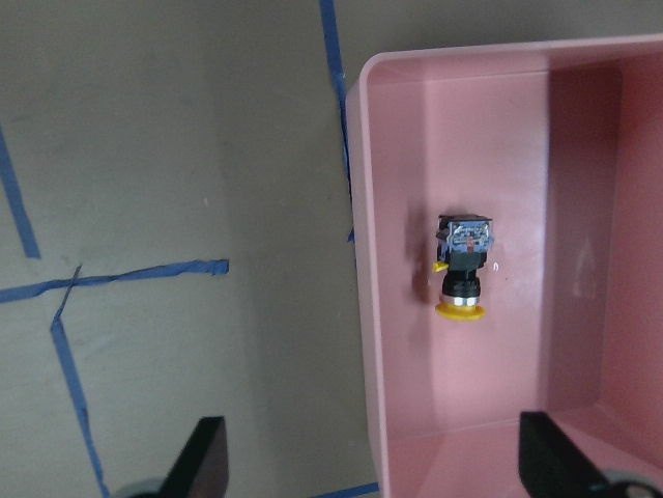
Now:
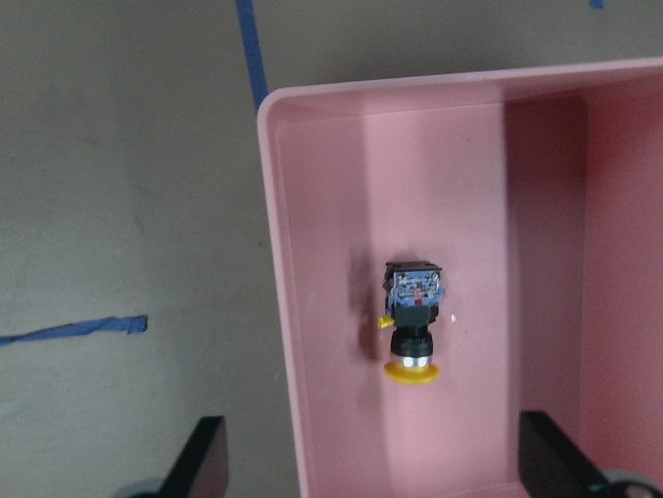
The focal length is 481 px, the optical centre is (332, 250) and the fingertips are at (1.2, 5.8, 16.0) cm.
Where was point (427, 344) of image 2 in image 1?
[476, 286]
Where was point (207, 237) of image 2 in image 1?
[283, 189]
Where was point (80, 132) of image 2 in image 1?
[175, 93]
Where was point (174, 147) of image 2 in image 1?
[256, 108]
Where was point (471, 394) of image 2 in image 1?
[509, 335]
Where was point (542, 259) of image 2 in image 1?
[575, 215]
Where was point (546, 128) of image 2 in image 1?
[584, 95]
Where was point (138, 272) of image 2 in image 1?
[222, 220]
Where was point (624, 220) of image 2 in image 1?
[651, 180]
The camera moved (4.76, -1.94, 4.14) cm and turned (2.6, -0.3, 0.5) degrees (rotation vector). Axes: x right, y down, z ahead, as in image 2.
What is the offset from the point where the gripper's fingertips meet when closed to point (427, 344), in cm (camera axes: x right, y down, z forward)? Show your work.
In image 1: (476, 286)
Lens distortion: small
Without the rotation = (476, 286) rotated by (-2.6, 0.3, -0.5) degrees = (480, 307)
Parallax in x = 480 - 427 = 53 px
Pixels from centre = 480 - 332 = 148 px
Depth = (focal length * move right - pixels from centre * move ahead) / parallax = (481 * 4.76 - 148 * 4.14) / 53 = (2289.56 - 612.72) / 53 = 1676.84 / 53 = 31.6 cm
Right of the camera = (x - centre x) * depth / focal length = (427 - 332) * 31.6 / 481 = 6.2 cm
Down from the camera = (y - centre y) * depth / focal length = (344 - 250) * 31.6 / 481 = 6.2 cm
Offset = (right, down, depth) - fingertips = (6.2, 6.2, 31.6) - (1.2, 5.8, 16.0) = (5.0, 0.4, 15.6) cm
Would closing now pinch that exact spot? no
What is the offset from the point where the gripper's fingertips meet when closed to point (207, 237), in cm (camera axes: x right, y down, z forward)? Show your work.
In image 1: (283, 189)
Lens distortion: small
Without the rotation = (283, 189) rotated by (-2.6, 0.3, -0.5) degrees = (285, 212)
Parallax in x = 285 - 207 = 78 px
Pixels from centre = 285 - 332 = -47 px
Depth = (focal length * move right - pixels from centre * move ahead) / parallax = (481 * 4.76 - (-47) * 4.14) / 78 = (2289.56 - (-194.58)) / 78 = 2484.14 / 78 = 31.8 cm
Right of the camera = (x - centre x) * depth / focal length = (207 - 332) * 31.8 / 481 = -8.3 cm
Down from the camera = (y - centre y) * depth / focal length = (237 - 250) * 31.8 / 481 = -0.9 cm
Offset = (right, down, depth) - fingertips = (-8.3, -0.9, 31.8) - (1.2, 5.8, 16.0) = (-9.5, -6.7, 15.8) cm
Would closing now pinch that exact spot? no
